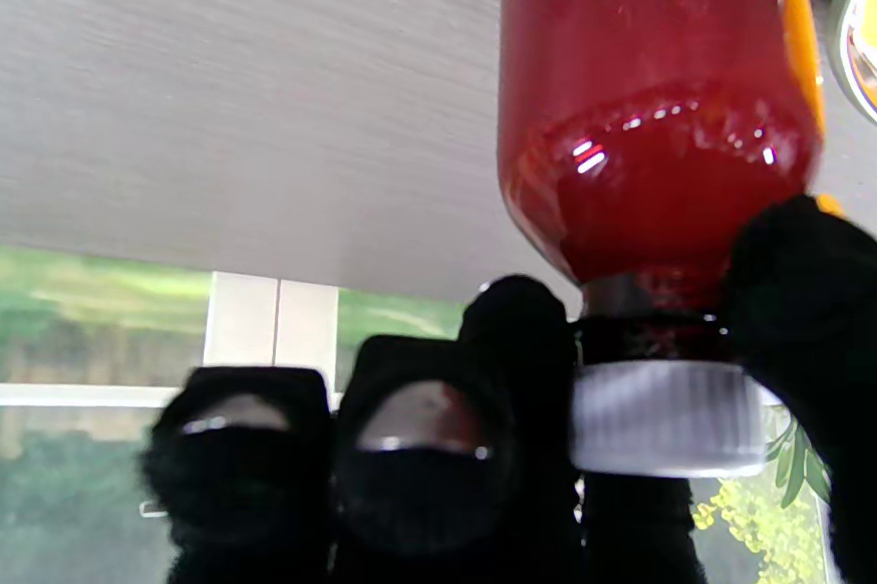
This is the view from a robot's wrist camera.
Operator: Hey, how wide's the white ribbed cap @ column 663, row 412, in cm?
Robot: 1.7 cm
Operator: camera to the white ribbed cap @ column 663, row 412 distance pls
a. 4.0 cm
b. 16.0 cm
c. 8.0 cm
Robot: c
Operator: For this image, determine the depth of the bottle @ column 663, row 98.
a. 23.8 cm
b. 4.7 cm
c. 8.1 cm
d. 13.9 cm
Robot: c
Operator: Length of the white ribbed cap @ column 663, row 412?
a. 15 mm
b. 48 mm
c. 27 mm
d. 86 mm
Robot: c
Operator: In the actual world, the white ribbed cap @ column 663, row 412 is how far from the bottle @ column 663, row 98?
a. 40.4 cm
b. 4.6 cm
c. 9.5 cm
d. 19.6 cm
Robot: b
